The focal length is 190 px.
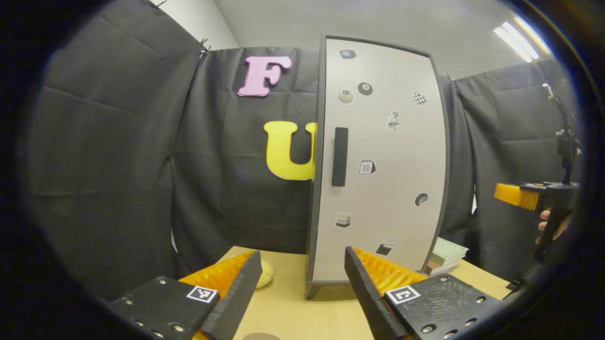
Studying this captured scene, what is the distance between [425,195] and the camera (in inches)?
17.10

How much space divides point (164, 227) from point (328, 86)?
1036mm

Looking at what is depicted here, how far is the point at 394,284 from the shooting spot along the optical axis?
0.258 feet

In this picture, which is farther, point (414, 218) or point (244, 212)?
point (244, 212)

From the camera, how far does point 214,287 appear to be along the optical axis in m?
0.080

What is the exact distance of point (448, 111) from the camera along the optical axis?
913 mm

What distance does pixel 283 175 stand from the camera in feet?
2.933

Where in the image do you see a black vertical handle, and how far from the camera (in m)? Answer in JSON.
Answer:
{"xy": [340, 157], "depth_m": 0.419}

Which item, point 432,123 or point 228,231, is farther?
point 228,231

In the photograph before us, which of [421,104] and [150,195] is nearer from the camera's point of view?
[421,104]

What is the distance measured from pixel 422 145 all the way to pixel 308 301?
26.87 inches

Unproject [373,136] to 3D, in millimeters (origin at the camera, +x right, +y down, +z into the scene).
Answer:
(178, -94, 435)

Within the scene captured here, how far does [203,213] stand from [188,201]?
0.366 ft

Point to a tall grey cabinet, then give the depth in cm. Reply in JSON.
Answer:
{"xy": [383, 169], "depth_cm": 43.6}

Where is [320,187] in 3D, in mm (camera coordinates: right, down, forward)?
(43, 49, 451)

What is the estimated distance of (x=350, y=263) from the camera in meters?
0.124

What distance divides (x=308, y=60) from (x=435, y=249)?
1.388m

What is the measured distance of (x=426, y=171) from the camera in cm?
43.3

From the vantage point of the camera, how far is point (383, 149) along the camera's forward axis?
0.435 meters
